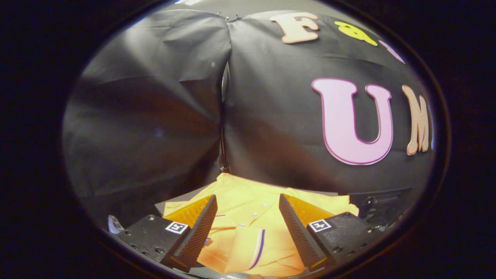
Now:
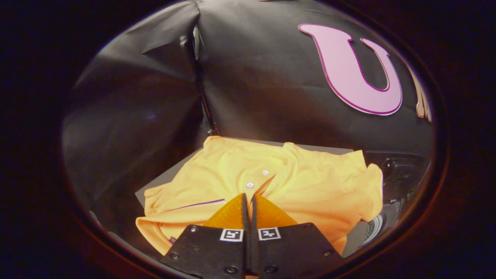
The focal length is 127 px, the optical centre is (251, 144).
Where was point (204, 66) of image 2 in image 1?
[228, 110]
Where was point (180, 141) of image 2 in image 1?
[197, 171]
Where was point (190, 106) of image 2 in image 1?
[211, 144]
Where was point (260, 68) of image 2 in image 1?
[274, 125]
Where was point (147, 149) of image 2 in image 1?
[168, 171]
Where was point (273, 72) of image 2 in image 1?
[283, 130]
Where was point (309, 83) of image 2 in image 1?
[309, 142]
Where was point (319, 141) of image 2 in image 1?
[310, 187]
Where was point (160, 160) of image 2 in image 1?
[176, 182]
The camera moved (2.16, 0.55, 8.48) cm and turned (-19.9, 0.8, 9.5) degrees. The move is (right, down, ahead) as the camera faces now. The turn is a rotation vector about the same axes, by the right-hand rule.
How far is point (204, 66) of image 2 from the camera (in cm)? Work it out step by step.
Match in image 1: (228, 110)
Lens distortion: too large to triangulate
Depth ≈ 29.5 cm
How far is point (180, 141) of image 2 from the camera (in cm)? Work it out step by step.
Match in image 1: (197, 171)
Lens distortion: too large to triangulate
Depth ≈ 32.1 cm
